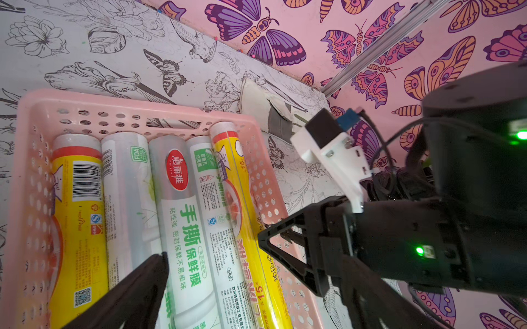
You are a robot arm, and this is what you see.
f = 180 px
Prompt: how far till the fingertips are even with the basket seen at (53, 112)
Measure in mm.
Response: 108 mm

